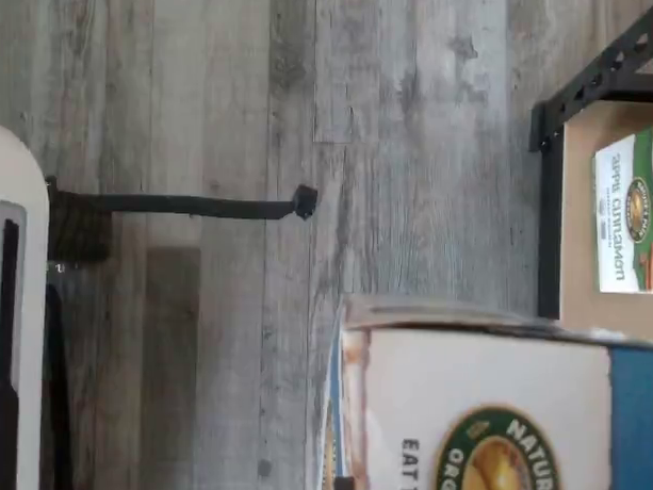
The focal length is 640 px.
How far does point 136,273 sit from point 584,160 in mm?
448

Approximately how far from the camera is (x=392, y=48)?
26.56 inches

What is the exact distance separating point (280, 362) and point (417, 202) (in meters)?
0.215

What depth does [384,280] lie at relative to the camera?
2.139 feet

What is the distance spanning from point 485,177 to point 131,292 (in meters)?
0.382

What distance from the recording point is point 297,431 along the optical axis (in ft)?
2.108

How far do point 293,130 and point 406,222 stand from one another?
151 millimetres

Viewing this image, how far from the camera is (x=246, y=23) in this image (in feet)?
2.242

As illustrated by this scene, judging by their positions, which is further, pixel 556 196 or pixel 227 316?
pixel 227 316

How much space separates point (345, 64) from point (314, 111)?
5.9 centimetres

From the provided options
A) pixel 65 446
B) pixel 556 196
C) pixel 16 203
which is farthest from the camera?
pixel 65 446

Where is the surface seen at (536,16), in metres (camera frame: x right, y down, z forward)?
(0.218, -0.237, 0.672)

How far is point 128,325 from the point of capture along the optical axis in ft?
2.167

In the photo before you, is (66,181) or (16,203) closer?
(16,203)

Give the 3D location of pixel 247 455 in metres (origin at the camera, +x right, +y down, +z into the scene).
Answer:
(-0.079, 0.210, 0.643)

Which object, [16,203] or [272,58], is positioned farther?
[272,58]

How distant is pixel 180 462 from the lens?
645mm

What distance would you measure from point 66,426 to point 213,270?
0.703 ft

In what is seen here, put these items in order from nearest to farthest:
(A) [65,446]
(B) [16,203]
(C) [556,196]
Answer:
(B) [16,203]
(C) [556,196]
(A) [65,446]

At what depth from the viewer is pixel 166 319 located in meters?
0.659

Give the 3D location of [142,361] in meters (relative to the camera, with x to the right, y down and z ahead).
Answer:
(-0.187, 0.119, 0.656)

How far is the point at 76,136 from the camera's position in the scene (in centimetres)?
68.0

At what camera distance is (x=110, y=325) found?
66.2 centimetres
